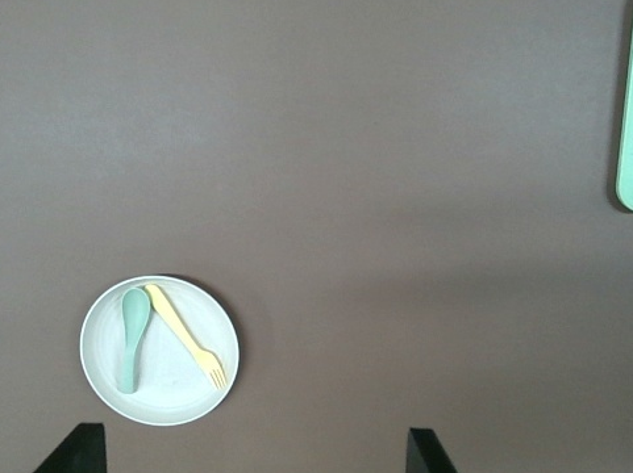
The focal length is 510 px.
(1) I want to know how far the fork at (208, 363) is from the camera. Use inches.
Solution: I'd say 25.7 in.
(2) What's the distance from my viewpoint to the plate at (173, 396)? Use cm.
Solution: It's about 66.8 cm away.
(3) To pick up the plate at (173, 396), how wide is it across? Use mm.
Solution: That'd be about 199 mm.
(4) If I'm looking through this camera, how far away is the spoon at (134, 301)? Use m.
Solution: Roughly 0.626 m from the viewpoint.
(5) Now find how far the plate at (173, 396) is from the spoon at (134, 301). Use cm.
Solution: About 13.9 cm, straight-line.
